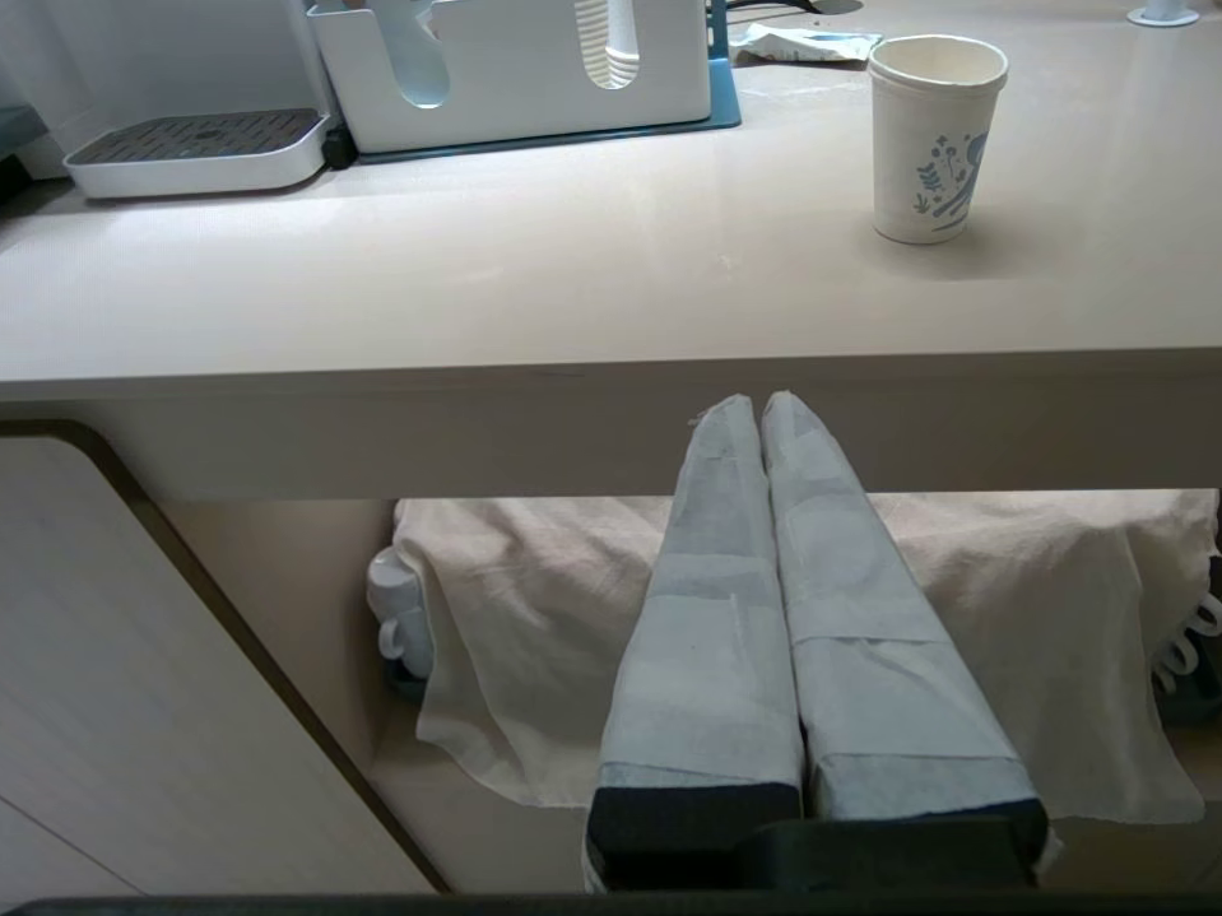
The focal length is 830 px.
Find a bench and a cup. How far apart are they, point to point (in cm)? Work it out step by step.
Bench: pixel (381, 279), depth ≈ 49.9 cm
Cup: pixel (933, 136), depth ≈ 42.7 cm
Gap across the image ≈ 31.7 cm
Depth gap = 49.9 - 42.7 = 7.2 cm
Distance = √(gap across the image² + depth gap²) = √(31.7² + 7.2²) = 32.5 cm
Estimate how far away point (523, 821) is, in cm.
82.9
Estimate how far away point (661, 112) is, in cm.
62.4
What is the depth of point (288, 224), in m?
0.568
